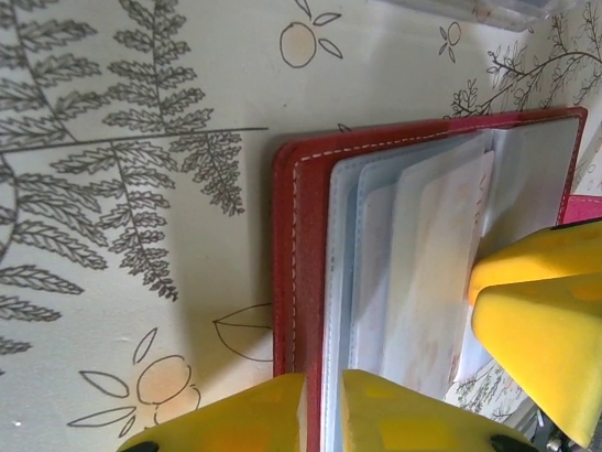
Looking at the surface at (67, 251) and the surface at (597, 119), the one further back is the surface at (597, 119).
Looking at the surface at (411, 149) and the surface at (253, 120), the one further back is the surface at (411, 149).
Looking at the surface at (28, 184) and the surface at (575, 310), the one further back is the surface at (575, 310).
From the lens, the surface at (504, 404) is about 24 centimetres away.
The Euclidean distance from the surface at (504, 404) to the surface at (411, 149) measures 21 centimetres.
